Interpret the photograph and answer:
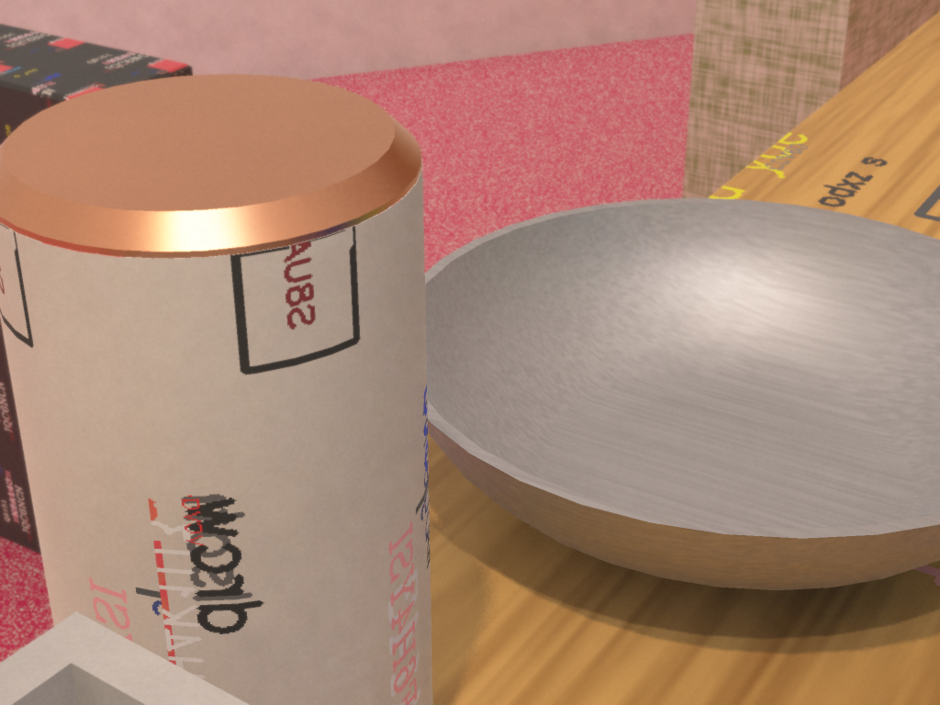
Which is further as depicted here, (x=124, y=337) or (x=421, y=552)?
(x=421, y=552)

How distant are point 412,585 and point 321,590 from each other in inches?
0.91

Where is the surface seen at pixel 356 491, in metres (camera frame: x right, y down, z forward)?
(-0.017, 0.021, 0.226)

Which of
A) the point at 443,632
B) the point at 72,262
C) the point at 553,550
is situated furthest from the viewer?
the point at 553,550

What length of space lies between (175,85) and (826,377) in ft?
0.689

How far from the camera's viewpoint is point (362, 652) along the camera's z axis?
9.48 inches

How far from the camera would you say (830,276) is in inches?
15.83

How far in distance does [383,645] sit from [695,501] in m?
0.122

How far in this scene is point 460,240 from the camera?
251.2 cm

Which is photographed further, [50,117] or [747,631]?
[747,631]

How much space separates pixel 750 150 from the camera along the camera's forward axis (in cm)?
200.5

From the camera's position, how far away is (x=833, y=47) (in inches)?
74.18

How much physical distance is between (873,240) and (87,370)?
0.250 metres

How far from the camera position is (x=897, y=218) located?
0.499 meters

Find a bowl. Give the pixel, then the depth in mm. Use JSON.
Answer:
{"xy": [699, 387], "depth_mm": 392}

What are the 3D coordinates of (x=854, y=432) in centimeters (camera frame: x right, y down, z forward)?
(9.6, 2.0, 37.2)

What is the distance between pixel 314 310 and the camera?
0.680ft

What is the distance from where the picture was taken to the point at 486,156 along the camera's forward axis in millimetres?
2851
